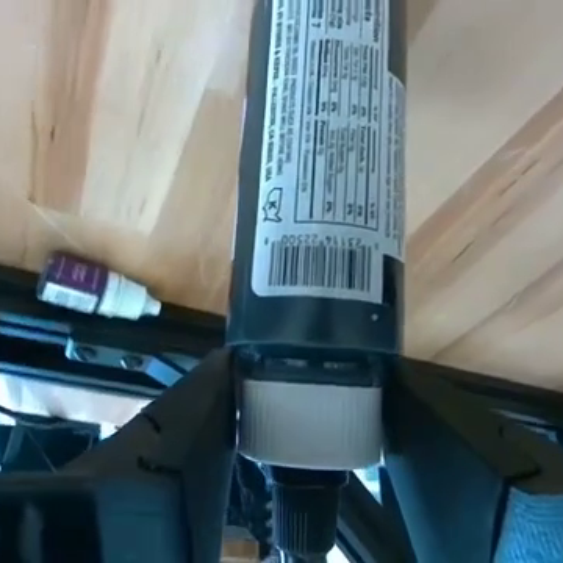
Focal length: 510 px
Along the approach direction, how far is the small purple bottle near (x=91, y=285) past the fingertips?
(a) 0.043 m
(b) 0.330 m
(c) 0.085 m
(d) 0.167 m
c
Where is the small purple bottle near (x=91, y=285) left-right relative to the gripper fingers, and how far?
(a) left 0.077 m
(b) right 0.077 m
a
